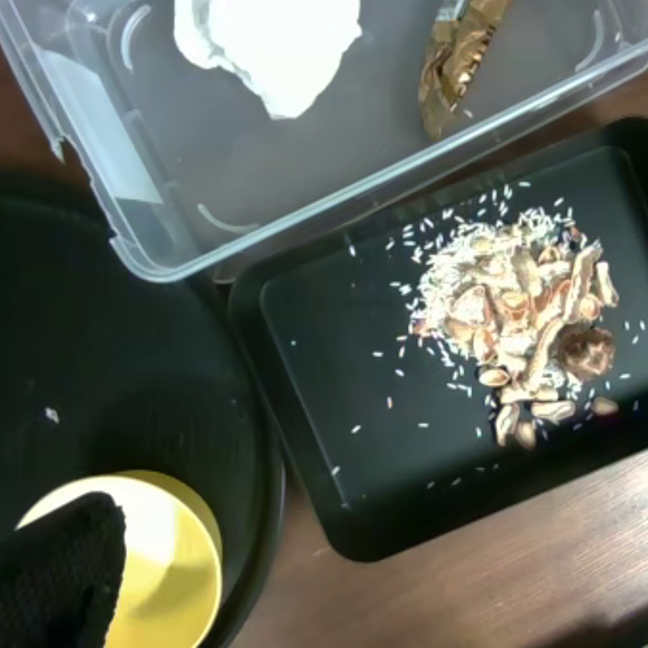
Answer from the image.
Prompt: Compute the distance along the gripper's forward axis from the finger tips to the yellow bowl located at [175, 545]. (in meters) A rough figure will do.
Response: ~0.22 m

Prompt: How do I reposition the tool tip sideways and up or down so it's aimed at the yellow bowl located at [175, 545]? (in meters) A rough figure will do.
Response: left by 0.15 m, down by 0.23 m

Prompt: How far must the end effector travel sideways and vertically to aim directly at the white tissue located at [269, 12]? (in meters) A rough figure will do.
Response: left by 0.08 m, up by 0.07 m

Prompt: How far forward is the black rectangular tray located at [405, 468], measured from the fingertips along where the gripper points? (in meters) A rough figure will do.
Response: ~0.25 m

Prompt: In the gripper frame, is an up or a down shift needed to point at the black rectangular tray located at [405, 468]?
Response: down

